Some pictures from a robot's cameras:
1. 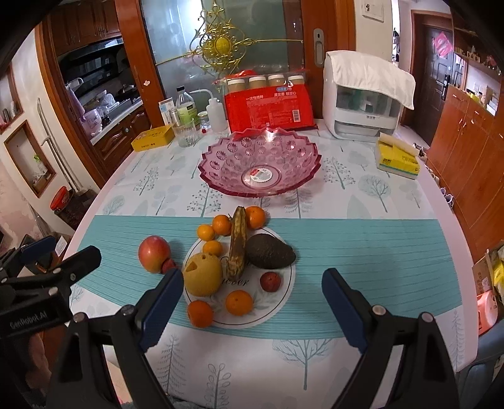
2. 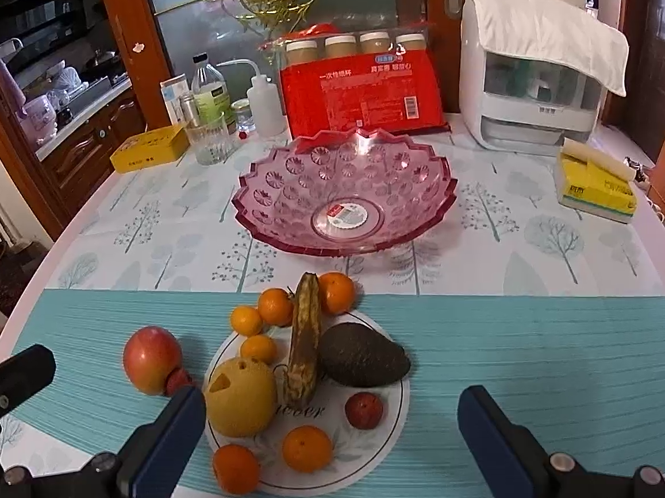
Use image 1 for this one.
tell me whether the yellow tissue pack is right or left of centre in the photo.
Right
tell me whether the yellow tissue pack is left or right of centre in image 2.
Right
